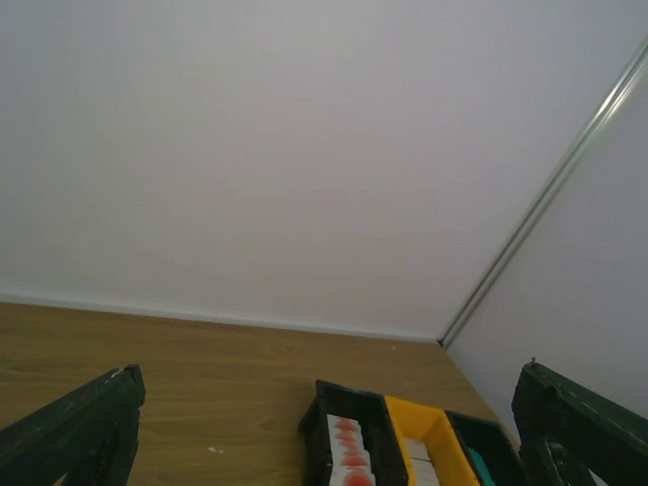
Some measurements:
Prompt: Quick one: depth of point (169, 390), in mm?
Response: 574

Prompt: How far do you reckon point (169, 390) is from point (387, 63), in mm?
Response: 598

Prompt: is point (596, 416) nearer to camera compared to point (387, 63)
Response: Yes.

Prompt: Quick check: how far is point (596, 416) from point (338, 438), in mm?
Response: 592

Prompt: What's the extra depth of point (452, 398) beyond point (338, 438), in mm?
Response: 257

Prompt: Find the distance between point (245, 415) and the camera. Measure in mm.
Response: 592

Prompt: Between point (510, 45) and point (452, 398), how far is it, in mm?
Response: 701

Prompt: Need depth of point (510, 45) from the camera. Measure in mm.
Response: 684

